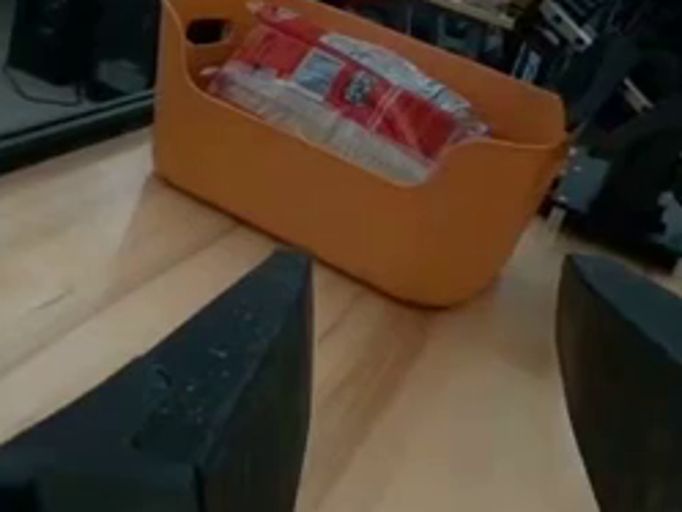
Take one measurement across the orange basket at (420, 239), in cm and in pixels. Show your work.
True size ~ 25.4 cm
Edges: (159, 72), (529, 216)
Size in the image = sqrt((529 - 159)**2 + (216 - 72)**2) = 397 px
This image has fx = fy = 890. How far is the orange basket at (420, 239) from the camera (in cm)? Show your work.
Distance = focal length * true size / size in the image = 890 * 25.4 / 397 = 56.9 cm
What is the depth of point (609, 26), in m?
0.56
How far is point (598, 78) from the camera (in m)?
0.54
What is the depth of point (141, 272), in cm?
48.7
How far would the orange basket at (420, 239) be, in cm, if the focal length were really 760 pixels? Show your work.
Distance = focal length * true size / size in the image = 760 * 25.4 / 397 = 48.6 cm
